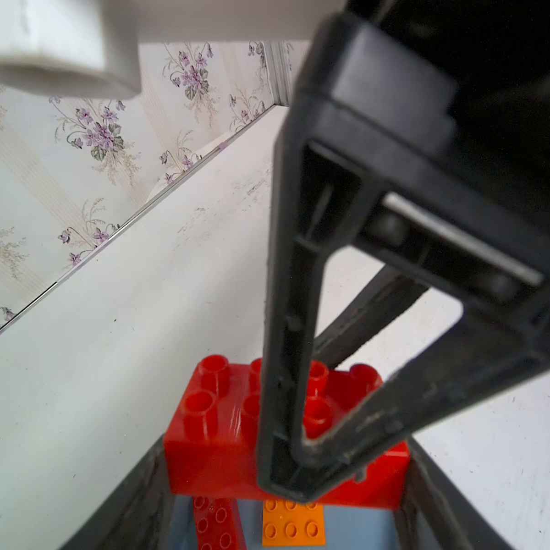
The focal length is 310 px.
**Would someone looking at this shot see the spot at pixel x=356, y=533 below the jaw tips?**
yes

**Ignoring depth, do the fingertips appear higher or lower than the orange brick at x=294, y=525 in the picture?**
higher

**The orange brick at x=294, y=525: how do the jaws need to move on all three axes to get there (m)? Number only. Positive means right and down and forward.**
0.005, 0.180, 0.065

